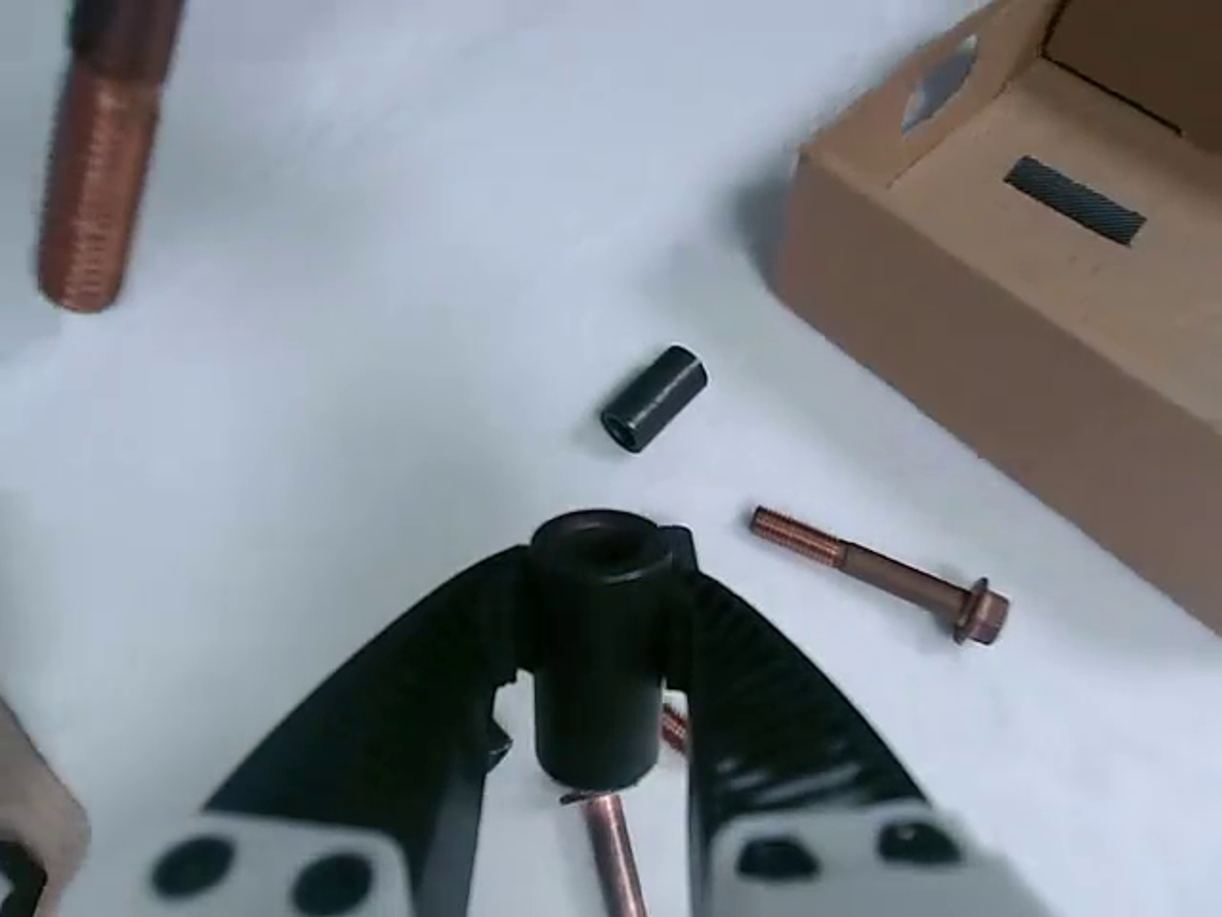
[INFO] the black sleeve at pixel (602, 640) breadth: 2.2cm
[INFO] the black sleeve at pixel (602, 640)/the bolt shaft at pixel (615, 862) farther from lens: the bolt shaft
[INFO] viewer distance to the loose bolt at pixel (879, 575): 24.7cm
